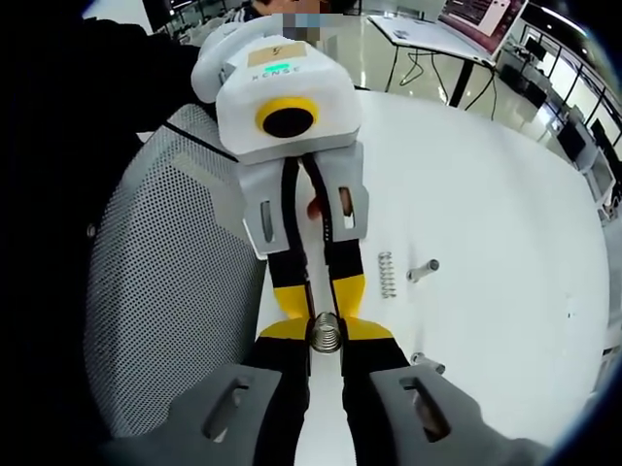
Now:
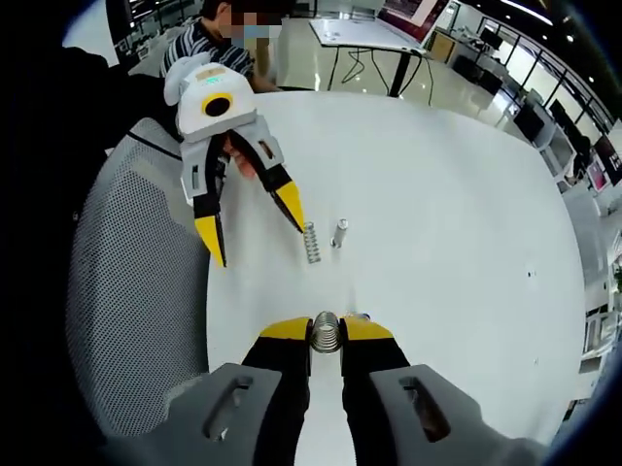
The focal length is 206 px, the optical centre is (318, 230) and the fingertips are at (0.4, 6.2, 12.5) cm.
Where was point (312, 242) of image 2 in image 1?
[388, 274]
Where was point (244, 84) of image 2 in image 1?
[342, 81]
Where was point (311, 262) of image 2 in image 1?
[385, 297]
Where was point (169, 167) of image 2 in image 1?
[218, 166]
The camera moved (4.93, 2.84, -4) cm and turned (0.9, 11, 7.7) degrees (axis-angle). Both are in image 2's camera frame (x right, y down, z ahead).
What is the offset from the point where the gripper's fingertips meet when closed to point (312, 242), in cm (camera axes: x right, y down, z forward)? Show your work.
In image 1: (388, 274)
Lens distortion: too large to triangulate
Estimated depth ≈ 26.4 cm
Right of the camera = (x - centre x) × depth / focal length = (312 - 318) × 26.4 / 206 = -0.8 cm
Down from the camera = (y - centre y) × depth / focal length = (242 - 230) × 26.4 / 206 = 1.5 cm
From the fingertips = (right, down, depth) - fingertips = (-0.8, 1.5, 26.4) - (0.4, 6.2, 12.5) = (-1.2, -4.7, 13.9) cm
Would closing now pinch that exact spot? no
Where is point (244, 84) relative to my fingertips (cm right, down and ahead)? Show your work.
In image 1: (342, 81)
Lens distortion: too large to triangulate
Estimated depth ≈ 13.3 cm
Right of the camera ≈ -6.2 cm
Down from the camera ≈ -12.2 cm
From the fingertips = (right, down, depth) - fingertips = (-6.2, -12.2, 13.3) - (0.4, 6.2, 12.5) = (-6.6, -18.4, 0.8) cm
Would closing now pinch that exact spot? no
